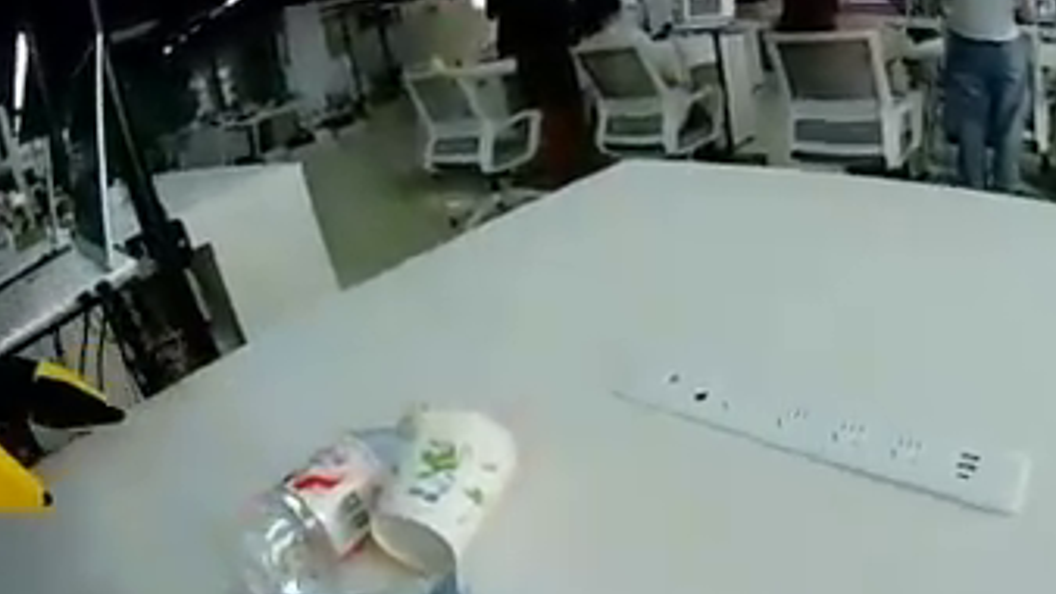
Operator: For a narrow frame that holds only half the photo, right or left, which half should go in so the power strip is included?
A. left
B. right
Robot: B
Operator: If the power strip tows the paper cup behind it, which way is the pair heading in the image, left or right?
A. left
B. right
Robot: B
